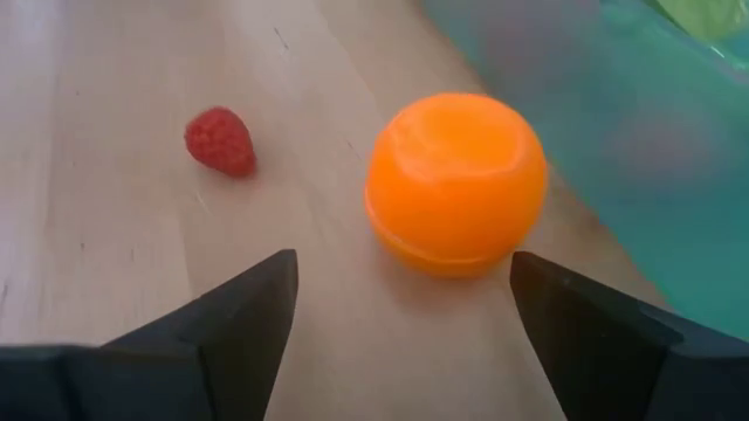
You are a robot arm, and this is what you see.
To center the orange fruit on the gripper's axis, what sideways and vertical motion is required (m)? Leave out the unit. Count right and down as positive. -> (0.011, -0.028)
